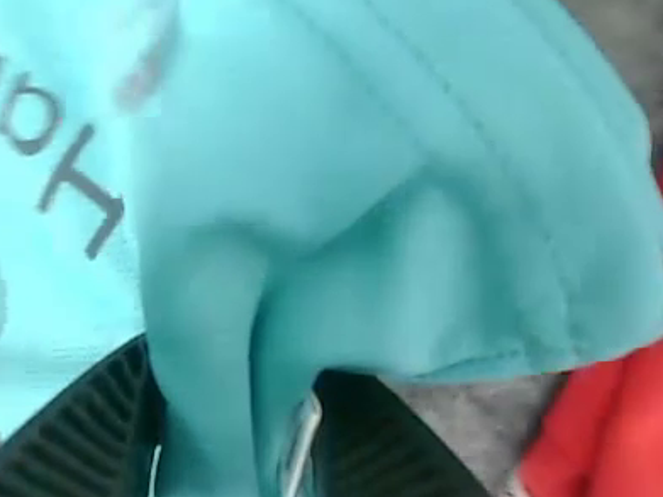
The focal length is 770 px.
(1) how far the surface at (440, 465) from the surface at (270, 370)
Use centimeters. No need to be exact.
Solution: 4
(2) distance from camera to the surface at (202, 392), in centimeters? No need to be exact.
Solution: 12
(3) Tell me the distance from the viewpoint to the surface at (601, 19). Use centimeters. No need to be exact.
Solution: 18
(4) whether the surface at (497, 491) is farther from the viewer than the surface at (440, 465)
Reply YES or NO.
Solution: YES.
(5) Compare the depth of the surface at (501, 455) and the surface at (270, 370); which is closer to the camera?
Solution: surface at (270, 370)
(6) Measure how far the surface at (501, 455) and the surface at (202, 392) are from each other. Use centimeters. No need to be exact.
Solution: 13
